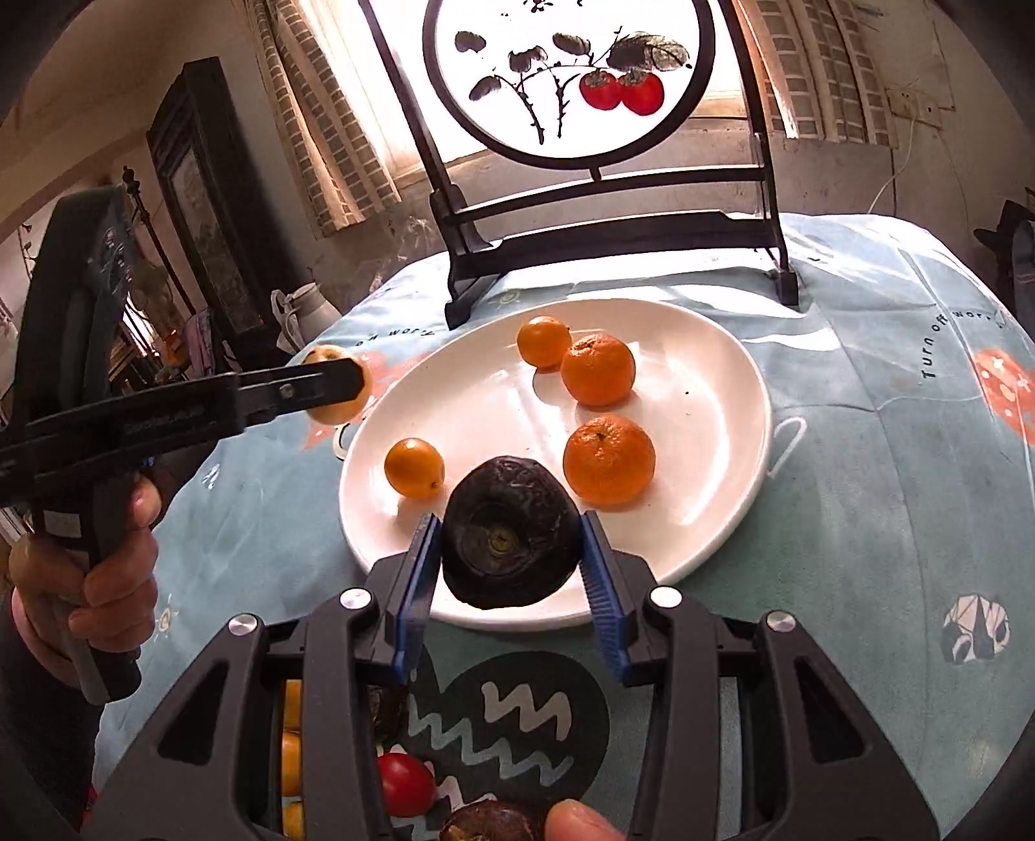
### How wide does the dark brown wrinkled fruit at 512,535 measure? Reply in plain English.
The estimated width of the dark brown wrinkled fruit at 512,535 is 0.040 m.

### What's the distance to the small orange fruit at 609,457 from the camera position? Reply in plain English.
The range from the camera to the small orange fruit at 609,457 is 0.172 m.

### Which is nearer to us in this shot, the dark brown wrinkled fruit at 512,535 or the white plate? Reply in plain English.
Of the white plate and the dark brown wrinkled fruit at 512,535, the one nearer the lens is the dark brown wrinkled fruit.

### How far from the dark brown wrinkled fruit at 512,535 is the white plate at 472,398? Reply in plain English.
The distance separating the white plate at 472,398 and the dark brown wrinkled fruit at 512,535 is roughly 0.198 m.

